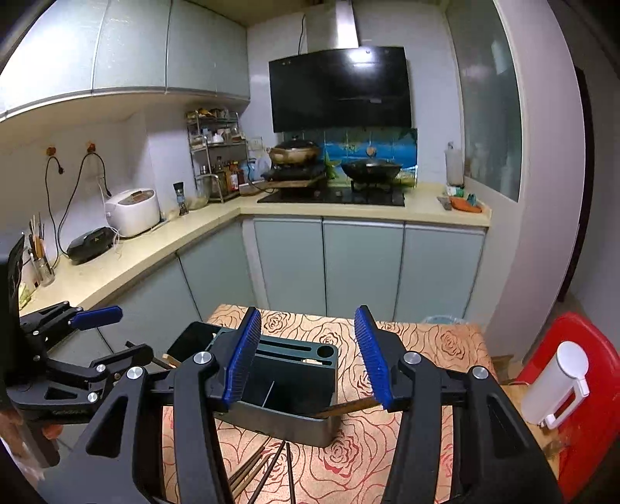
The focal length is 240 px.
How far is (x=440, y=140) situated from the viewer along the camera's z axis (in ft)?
3.81

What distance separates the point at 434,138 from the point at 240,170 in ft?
4.10

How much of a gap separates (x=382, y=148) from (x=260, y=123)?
0.85 metres

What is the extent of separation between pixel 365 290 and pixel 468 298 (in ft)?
1.75

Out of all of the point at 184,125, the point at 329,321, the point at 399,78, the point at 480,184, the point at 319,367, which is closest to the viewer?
the point at 319,367

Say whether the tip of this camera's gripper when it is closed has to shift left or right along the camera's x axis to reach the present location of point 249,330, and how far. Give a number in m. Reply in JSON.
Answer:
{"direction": "left", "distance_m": 0.027}

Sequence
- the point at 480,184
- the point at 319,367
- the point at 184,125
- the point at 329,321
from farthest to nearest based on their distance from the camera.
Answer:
the point at 184,125
the point at 480,184
the point at 329,321
the point at 319,367

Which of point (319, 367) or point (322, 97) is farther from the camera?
point (322, 97)

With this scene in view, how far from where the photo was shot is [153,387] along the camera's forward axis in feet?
0.20

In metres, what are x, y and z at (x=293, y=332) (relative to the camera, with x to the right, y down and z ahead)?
(-0.030, 0.170, 0.503)

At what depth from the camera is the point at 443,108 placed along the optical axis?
1060 mm

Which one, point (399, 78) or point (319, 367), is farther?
point (399, 78)

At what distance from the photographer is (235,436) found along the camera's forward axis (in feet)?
0.92

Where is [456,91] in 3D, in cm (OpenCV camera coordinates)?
(89.4, -97.8, 97.3)

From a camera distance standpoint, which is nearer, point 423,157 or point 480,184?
point 480,184

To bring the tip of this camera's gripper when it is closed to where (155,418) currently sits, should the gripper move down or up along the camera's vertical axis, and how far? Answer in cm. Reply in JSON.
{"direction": "down", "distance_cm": 2.0}

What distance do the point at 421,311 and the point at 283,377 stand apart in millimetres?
1033

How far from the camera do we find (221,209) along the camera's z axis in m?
1.18

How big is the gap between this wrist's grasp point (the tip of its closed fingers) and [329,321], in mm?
412

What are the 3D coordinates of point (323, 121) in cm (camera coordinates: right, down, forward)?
(9.4, -78.2, 125.2)

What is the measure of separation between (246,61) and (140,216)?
4.311 feet

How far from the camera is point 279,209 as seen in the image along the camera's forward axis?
111.6 cm

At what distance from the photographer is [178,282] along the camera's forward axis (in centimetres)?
83.6

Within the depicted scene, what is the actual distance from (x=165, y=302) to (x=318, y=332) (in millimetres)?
627

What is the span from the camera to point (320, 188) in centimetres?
136.4

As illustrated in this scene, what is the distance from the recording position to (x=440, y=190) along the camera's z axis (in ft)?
4.10

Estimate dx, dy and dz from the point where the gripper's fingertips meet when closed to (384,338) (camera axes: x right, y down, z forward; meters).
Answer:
(0.031, -0.002, -0.038)
